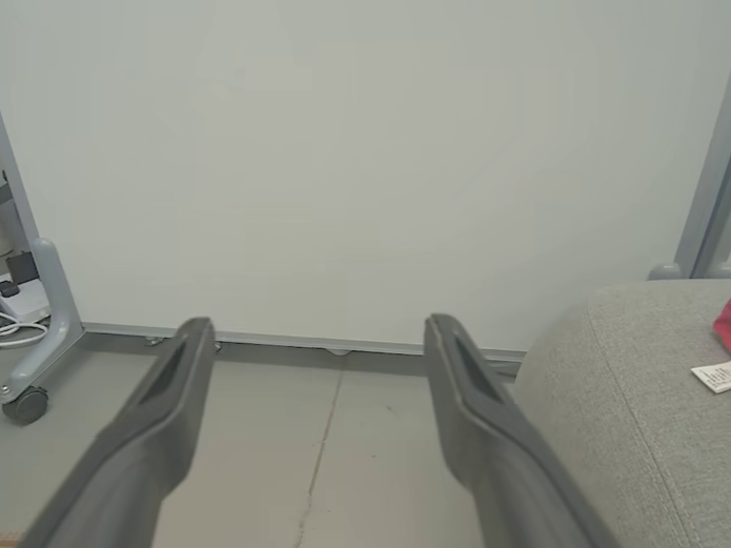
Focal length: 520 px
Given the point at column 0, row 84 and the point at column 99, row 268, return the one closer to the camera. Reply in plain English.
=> Looks like the point at column 0, row 84.
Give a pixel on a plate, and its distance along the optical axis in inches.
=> I can't tell, because I don't see any plate.
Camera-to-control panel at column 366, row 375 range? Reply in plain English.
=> I'd need a view that shows the control panel, and this one doesn't.
